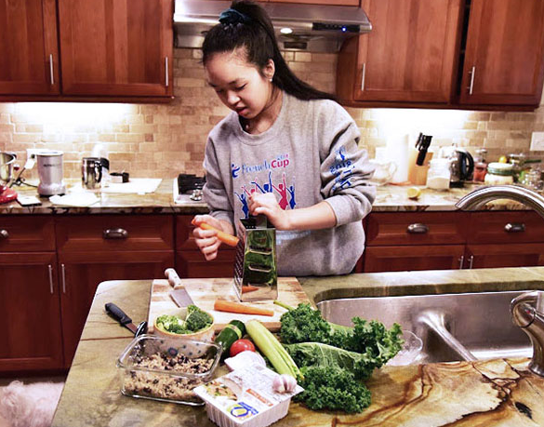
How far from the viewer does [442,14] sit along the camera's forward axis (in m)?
2.96

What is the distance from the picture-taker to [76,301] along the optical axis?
2689mm

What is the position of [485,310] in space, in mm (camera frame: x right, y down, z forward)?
(650, 294, 1588)

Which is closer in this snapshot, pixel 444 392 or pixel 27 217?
pixel 444 392

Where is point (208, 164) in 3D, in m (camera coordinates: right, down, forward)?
(-0.21, -0.17, 1.77)

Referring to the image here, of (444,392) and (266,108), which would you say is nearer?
(444,392)

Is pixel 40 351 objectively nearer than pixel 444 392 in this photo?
No

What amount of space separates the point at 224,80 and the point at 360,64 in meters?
1.67

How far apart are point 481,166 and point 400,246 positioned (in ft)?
3.22

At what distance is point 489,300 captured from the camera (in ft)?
5.19

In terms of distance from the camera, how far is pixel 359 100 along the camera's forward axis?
3.01 metres

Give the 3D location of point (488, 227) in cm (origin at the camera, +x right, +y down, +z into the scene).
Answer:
(124, 8, 299)

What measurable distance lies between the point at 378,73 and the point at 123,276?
1.80 metres

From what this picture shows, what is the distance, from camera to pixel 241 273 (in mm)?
1349

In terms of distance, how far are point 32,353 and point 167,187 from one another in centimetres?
114

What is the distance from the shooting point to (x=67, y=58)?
8.89ft

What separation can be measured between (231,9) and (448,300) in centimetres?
107

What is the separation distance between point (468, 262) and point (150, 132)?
2.04 metres

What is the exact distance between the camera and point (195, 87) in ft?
10.5

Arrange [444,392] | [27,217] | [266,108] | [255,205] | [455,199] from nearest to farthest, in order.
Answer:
[444,392], [255,205], [266,108], [27,217], [455,199]

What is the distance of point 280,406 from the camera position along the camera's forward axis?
0.91 metres

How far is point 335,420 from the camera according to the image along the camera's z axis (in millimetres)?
939

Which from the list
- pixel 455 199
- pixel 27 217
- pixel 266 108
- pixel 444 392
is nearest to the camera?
pixel 444 392
